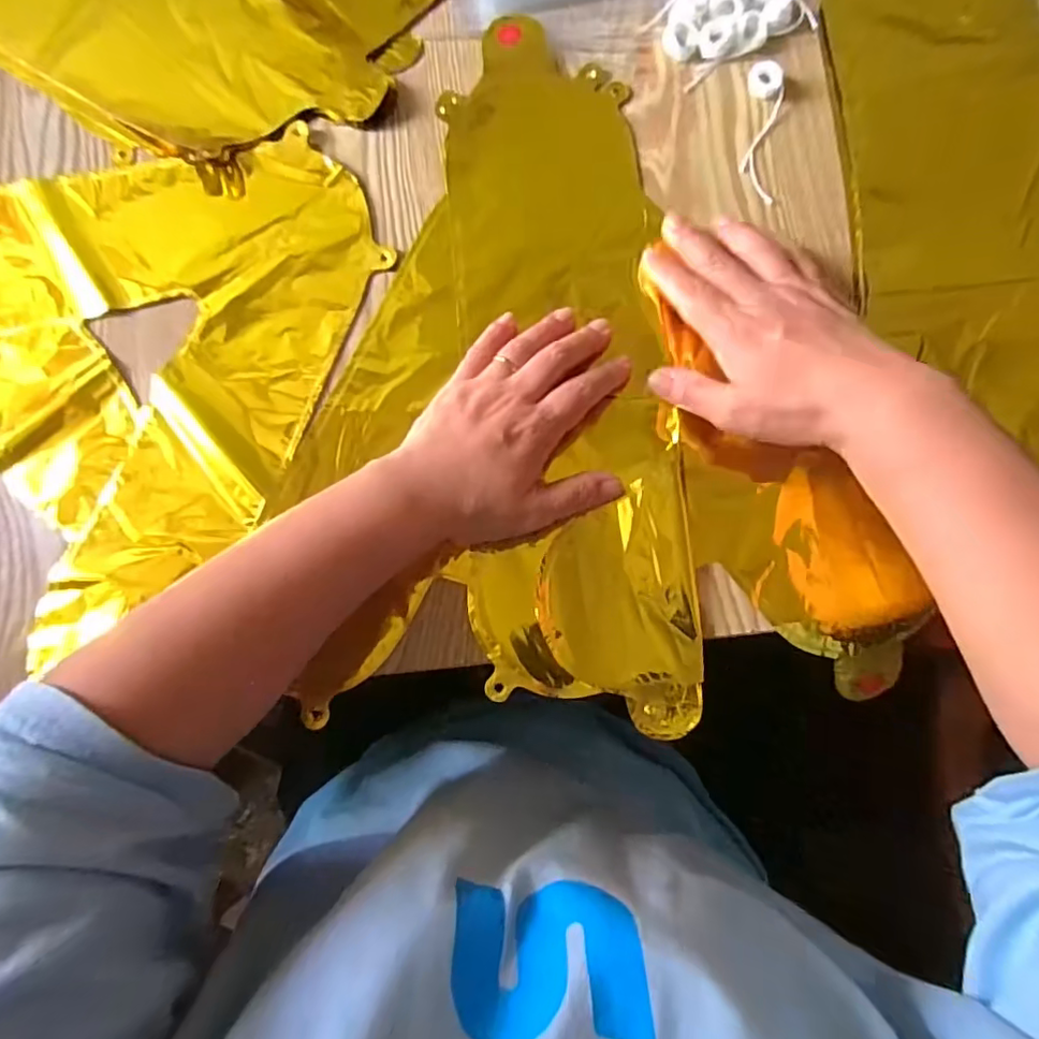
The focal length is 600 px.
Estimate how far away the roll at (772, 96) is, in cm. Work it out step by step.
Edges: (775, 59), (763, 204)
Physical size ~ 9.1 cm
Size in pixels = sqrt((775 - 763)**2 + (204 - 59)**2) = 145 px
Distance = focal length * physical size / size in pixels = 600 * 9.1 / 145 = 37.7 cm
